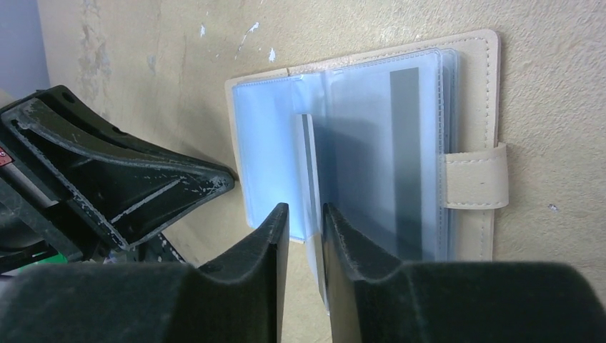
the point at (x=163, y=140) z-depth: 11.4 inches
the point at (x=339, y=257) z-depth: 3.3 inches
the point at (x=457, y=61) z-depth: 4.6 inches
